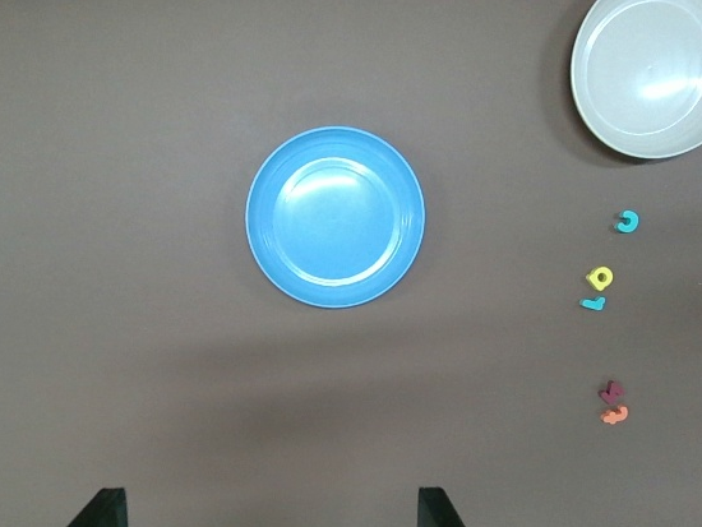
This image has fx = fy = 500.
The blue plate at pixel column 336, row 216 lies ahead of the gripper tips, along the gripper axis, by forty-one centimetres.
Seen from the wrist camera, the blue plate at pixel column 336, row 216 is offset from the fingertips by four centimetres to the right.
